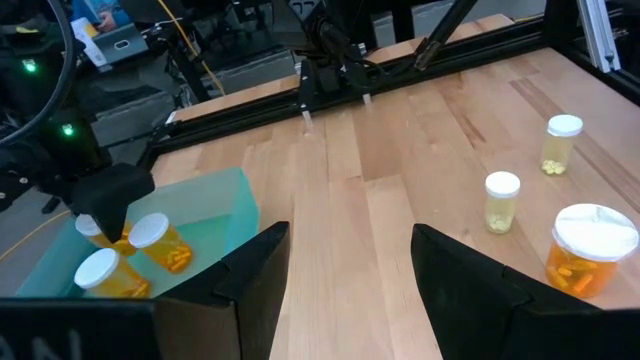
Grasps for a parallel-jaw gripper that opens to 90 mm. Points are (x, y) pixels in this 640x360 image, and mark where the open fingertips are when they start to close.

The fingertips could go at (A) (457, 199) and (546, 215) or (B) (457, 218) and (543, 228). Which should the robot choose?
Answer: A

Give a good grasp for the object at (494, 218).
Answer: [[471, 201], [530, 209]]

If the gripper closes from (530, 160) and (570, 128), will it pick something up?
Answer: Yes

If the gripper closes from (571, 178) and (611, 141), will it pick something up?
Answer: No

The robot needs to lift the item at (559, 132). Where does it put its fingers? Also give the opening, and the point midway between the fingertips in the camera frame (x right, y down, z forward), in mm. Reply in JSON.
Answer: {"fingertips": [[522, 140], [599, 158]], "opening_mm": 67, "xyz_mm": [236, -35, 322]}

